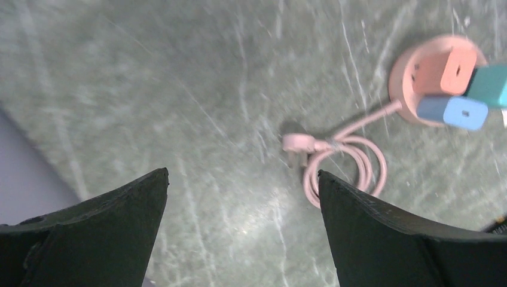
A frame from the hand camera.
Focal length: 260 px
**Is the blue charger block @ <460, 112> wider than a width of 6 cm?**
No.

**what's the camera-frame offset from the teal plug @ <486, 91> to the blue charger block @ <460, 112> (left/right, up/down, forward/back)?**
Left: 2.9 cm / down: 2.1 cm / back: 0.3 cm.

